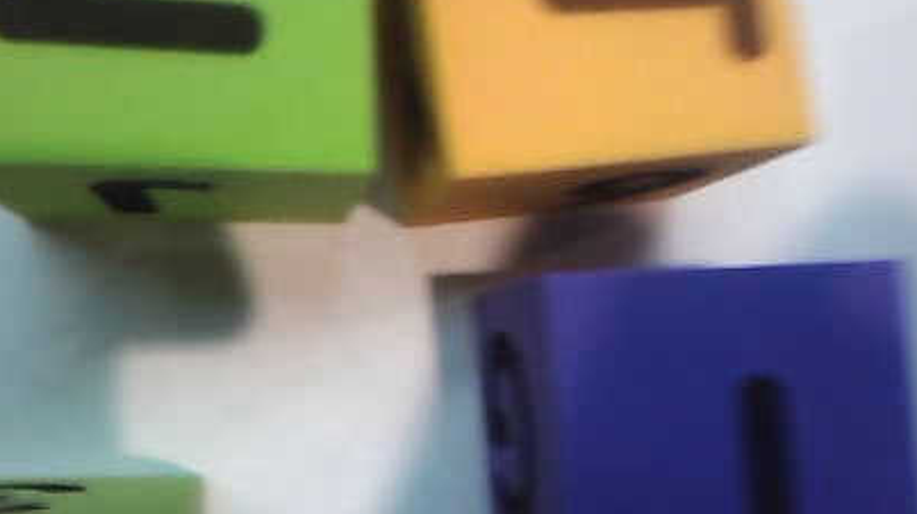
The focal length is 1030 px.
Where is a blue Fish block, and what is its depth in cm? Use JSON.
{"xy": [708, 483], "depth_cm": 13.1}
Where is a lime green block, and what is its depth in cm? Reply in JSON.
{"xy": [55, 96], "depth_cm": 11.8}
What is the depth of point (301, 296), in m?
0.172
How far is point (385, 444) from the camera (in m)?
0.173
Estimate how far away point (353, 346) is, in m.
0.173
